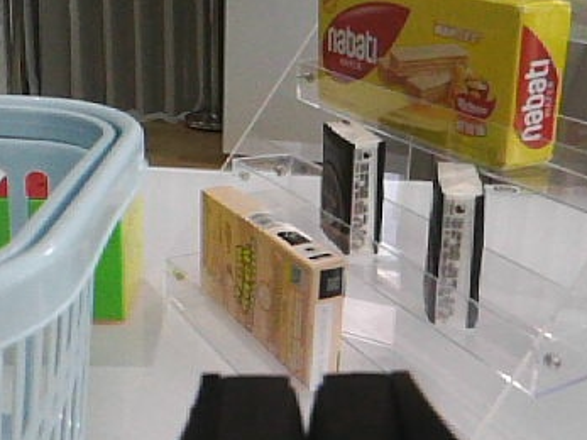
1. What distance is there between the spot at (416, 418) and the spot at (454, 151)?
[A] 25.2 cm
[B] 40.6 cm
[B]
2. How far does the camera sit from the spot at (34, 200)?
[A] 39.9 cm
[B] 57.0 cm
[A]
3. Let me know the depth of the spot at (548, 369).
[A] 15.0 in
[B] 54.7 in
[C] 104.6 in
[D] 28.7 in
[A]
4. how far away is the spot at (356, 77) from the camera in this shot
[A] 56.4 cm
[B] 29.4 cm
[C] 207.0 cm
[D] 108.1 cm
[A]
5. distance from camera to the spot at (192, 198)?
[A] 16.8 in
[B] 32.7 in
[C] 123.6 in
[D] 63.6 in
[B]
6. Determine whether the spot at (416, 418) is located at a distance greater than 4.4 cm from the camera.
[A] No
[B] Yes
[B]
